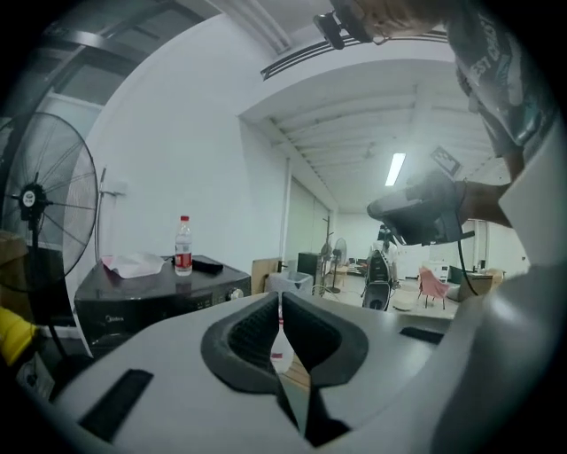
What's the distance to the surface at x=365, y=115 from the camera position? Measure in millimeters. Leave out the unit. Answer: 1198
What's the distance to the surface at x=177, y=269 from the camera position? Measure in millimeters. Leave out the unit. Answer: 411
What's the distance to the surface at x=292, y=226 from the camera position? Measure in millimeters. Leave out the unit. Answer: 2673
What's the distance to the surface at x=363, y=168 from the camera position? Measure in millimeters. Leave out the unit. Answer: 2347
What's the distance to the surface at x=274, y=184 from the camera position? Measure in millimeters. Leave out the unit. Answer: 1879
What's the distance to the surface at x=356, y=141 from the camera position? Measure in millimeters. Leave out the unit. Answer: 1696
